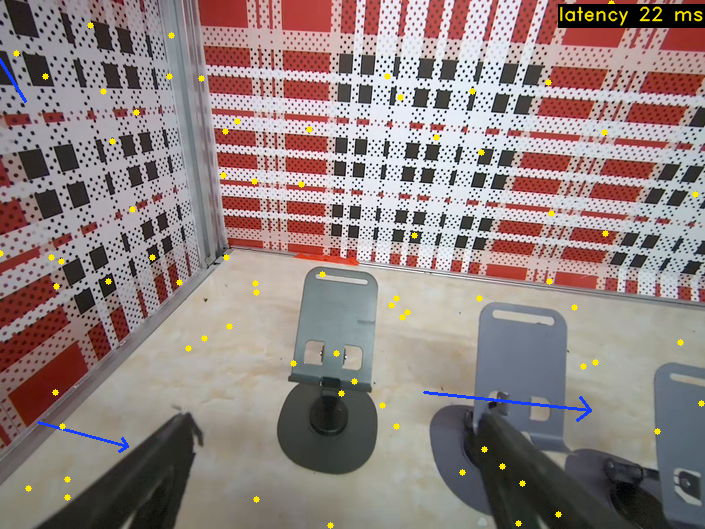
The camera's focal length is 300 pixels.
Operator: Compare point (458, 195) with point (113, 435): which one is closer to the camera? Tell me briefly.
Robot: Point (113, 435) is in front.
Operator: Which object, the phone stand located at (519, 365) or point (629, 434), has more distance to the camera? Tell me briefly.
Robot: It would be point (629, 434).
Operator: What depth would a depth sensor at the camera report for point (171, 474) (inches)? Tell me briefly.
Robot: 3.2 in.
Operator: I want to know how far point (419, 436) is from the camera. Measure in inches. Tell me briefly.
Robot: It's about 9.9 in away.
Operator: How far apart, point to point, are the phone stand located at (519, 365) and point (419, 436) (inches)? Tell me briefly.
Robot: Roughly 4.0 in in a straight line.
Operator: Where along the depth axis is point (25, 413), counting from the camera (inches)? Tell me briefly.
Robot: It's 10.3 in away.
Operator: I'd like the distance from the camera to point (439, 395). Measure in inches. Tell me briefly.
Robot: 11.4 in or so.
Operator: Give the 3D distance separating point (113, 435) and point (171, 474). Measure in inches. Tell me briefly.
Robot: About 8.3 in, straight-line.
